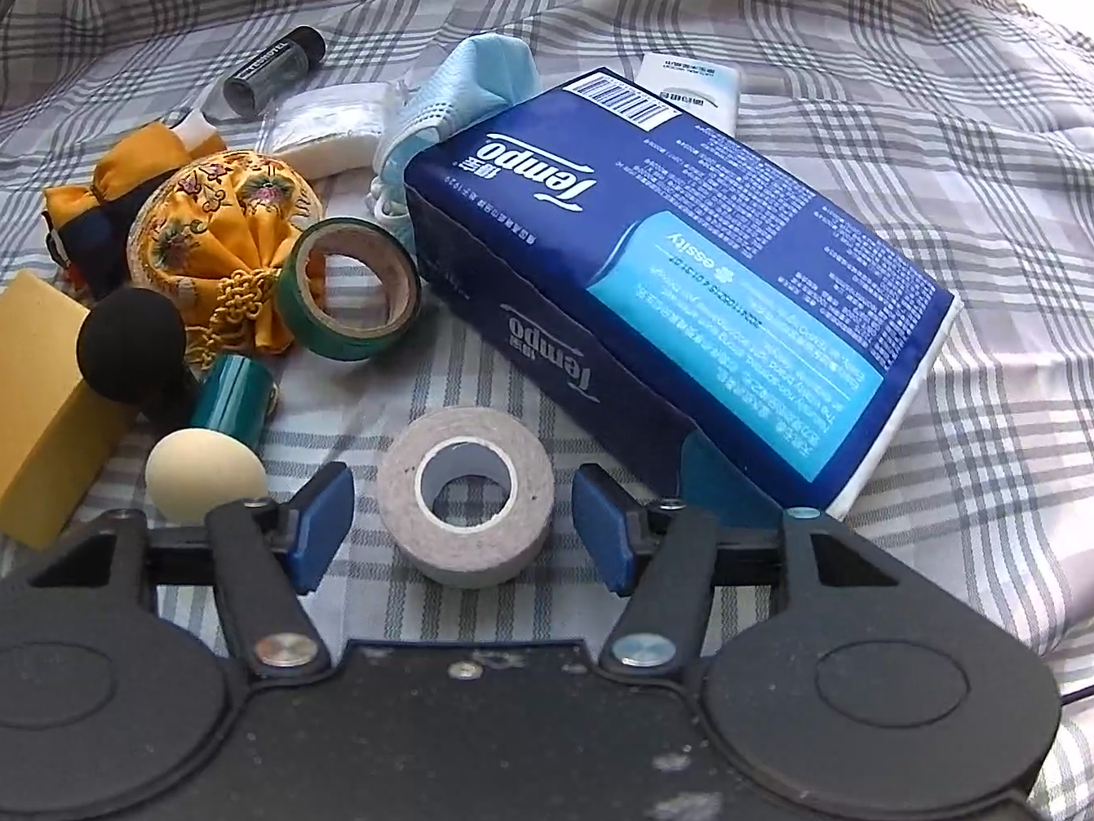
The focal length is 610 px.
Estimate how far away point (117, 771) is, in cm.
3.5
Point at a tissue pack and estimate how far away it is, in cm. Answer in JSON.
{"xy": [696, 303], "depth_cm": 14.8}
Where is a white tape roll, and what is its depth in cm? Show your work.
Pixel: (446, 444)
Endpoints: (377, 497), (553, 497)
Apparent size = 553 - 377 = 176 px
Real size ≈ 4.3 cm
Distance from the camera = focal length · real size / apparent size = 610 · 4.3 / 176 = 14.9 cm
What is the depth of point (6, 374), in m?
0.182
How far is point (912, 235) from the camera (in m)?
0.229
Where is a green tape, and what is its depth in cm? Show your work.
Pixel: (352, 237)
Endpoints: (286, 259), (412, 322)
Apparent size = √((412 - 286)² + (322 - 259)²) = 141 px
Real size ≈ 4.8 cm
Distance from the camera = focal length · real size / apparent size = 610 · 4.8 / 141 = 20.8 cm
